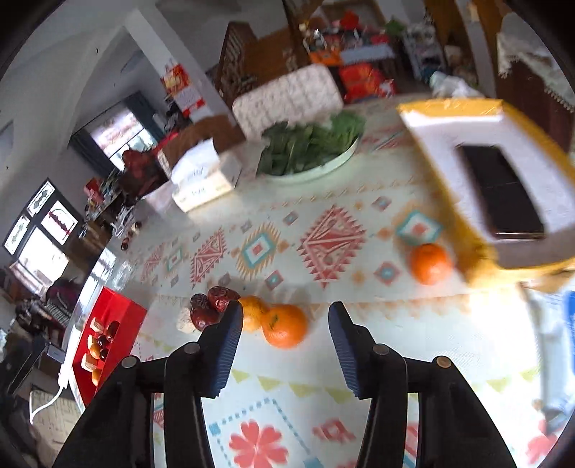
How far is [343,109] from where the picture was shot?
1.516 feet

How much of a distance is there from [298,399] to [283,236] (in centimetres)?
18.0

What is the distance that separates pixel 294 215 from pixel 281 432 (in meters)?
0.24

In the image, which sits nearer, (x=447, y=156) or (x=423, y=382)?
(x=423, y=382)

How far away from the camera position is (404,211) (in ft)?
0.67

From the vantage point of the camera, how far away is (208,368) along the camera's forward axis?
0.219 ft

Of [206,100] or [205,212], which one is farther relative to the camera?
[206,100]

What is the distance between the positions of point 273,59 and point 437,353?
13.544 feet

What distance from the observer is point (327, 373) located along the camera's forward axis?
146mm

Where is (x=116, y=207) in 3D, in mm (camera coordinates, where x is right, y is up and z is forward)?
(-3253, 804, 3330)

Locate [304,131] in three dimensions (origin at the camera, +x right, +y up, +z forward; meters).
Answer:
(0.030, 0.171, 0.292)

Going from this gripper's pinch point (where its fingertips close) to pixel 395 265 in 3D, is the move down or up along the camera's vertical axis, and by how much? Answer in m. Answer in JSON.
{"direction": "up", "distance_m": 0.022}

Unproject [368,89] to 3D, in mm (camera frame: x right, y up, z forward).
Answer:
(790, 1483, 1549)

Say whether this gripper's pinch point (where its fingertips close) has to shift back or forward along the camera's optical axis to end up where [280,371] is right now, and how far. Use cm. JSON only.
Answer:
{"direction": "forward", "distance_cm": 3.4}

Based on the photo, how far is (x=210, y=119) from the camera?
0.79 metres

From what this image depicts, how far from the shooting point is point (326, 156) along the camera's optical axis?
0.27m

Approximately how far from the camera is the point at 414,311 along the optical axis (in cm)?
14.3

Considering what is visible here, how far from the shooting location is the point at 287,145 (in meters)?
0.31

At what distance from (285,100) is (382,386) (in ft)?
2.88

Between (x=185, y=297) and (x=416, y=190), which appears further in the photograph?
(x=185, y=297)

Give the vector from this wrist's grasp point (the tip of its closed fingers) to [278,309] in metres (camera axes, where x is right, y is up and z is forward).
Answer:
(-0.006, -0.011, 0.039)

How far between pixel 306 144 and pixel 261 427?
1.055ft

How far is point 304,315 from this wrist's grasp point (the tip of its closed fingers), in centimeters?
4.7

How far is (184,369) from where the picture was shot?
0.204 feet

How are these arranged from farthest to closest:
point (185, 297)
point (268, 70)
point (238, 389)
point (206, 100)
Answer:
point (268, 70) → point (206, 100) → point (185, 297) → point (238, 389)

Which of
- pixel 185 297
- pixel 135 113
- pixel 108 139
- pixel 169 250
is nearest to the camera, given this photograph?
pixel 185 297

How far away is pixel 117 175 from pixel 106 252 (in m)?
3.50
